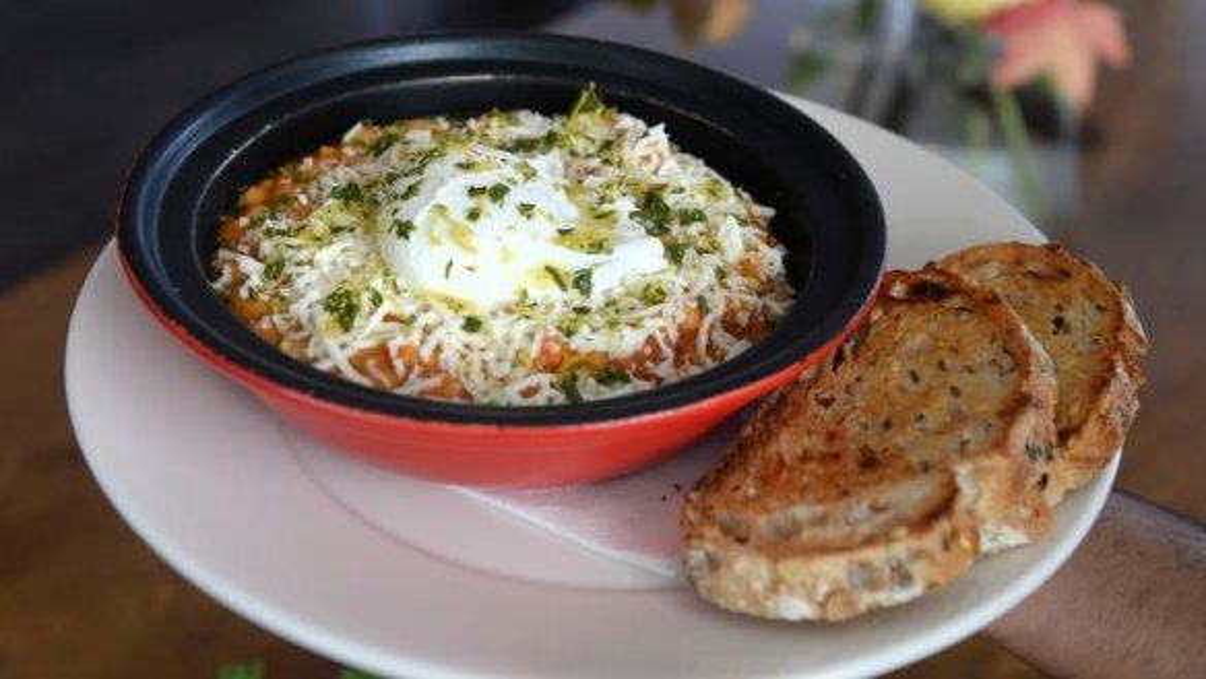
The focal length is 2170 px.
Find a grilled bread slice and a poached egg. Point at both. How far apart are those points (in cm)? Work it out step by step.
Grilled bread slice: at (882, 461), depth ≈ 51.3 cm
Poached egg: at (509, 230), depth ≈ 53.8 cm
Offset in the image plane ≈ 10.6 cm
Depth offset = 53.8 - 51.3 = 2.5 cm
Total distance = sqrt(offset in the image plane^2 + depth offset^2) = sqrt(10.6^2 + 2.5^2) = 10.9 cm
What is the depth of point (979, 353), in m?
0.540
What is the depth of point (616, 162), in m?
0.588
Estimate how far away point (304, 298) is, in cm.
53.7
